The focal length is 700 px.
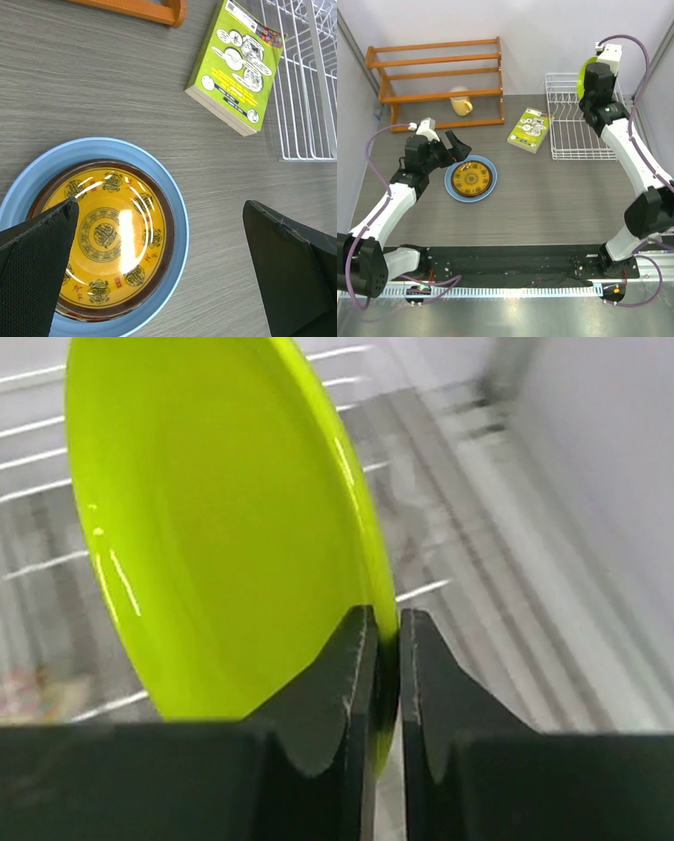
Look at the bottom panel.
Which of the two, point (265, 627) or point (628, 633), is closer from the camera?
point (265, 627)

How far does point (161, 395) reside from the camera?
19.8cm

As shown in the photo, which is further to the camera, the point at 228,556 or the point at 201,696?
the point at 201,696

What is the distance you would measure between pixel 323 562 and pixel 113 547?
3.92 inches

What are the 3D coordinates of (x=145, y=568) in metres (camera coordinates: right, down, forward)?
(-0.063, -0.007, 0.239)

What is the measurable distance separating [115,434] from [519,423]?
473 mm

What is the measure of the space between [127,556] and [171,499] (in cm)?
3.2

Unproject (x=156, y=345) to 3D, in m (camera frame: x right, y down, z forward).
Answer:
(-0.048, -0.065, 0.187)

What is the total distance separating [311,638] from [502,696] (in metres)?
0.337

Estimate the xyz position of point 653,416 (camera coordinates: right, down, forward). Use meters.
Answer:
(0.225, -0.123, 0.472)

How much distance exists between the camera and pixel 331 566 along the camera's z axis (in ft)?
0.547

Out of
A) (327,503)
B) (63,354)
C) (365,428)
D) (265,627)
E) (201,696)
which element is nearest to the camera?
(327,503)

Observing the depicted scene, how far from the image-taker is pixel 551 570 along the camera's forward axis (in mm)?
549

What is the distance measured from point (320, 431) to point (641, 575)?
488 millimetres

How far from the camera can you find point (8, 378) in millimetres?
432

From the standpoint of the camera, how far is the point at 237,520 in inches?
7.68

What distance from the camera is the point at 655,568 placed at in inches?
20.85

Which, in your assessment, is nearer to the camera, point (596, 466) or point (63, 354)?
point (63, 354)

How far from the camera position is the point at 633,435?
0.500m

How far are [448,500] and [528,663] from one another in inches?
5.69

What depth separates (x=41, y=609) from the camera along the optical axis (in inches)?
19.32

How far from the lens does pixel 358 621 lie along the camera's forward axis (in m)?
0.134

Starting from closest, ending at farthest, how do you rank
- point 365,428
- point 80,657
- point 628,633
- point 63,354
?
point 63,354, point 80,657, point 628,633, point 365,428
